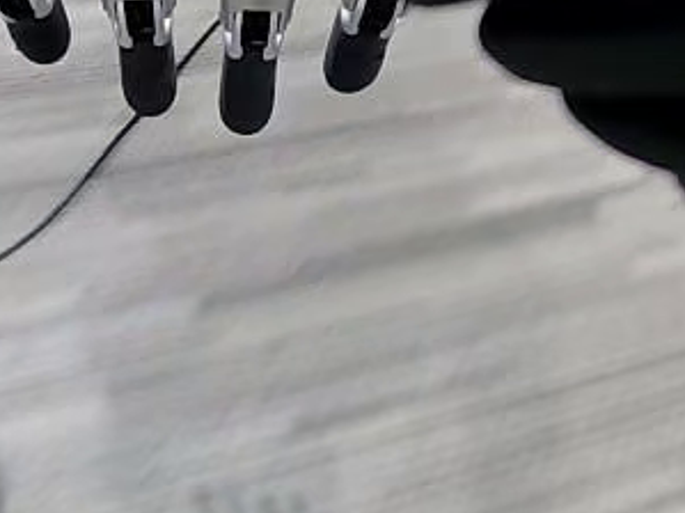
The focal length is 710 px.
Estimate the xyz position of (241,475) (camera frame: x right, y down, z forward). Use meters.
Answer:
(-0.080, 0.168, 0.562)

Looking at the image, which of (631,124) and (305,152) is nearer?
(631,124)

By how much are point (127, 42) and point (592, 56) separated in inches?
4.19

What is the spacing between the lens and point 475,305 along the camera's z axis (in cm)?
68.3

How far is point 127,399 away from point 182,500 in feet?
0.280

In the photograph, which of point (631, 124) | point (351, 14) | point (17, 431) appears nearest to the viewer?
point (631, 124)

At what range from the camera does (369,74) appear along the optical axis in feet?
0.590

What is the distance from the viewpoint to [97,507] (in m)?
0.522

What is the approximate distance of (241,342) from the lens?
0.598 metres

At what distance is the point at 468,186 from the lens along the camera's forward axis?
72.8cm

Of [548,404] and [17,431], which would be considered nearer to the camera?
[17,431]

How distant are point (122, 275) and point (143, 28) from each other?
45.7 centimetres

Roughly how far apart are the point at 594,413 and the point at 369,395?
0.205m

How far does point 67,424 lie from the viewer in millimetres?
532

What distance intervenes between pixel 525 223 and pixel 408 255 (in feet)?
0.431

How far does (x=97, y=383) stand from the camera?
0.549 m

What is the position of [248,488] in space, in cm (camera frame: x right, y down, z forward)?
(-7.4, 17.8, 56.1)

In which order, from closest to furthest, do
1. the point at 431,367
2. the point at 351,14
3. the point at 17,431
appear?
the point at 351,14
the point at 17,431
the point at 431,367

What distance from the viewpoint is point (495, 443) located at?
2.101ft

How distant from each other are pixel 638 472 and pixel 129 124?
1.762 ft

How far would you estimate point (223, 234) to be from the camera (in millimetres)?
627

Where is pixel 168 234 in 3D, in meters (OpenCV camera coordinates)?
(-0.152, -0.019, 0.610)

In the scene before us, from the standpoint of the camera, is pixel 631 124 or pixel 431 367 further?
pixel 431 367
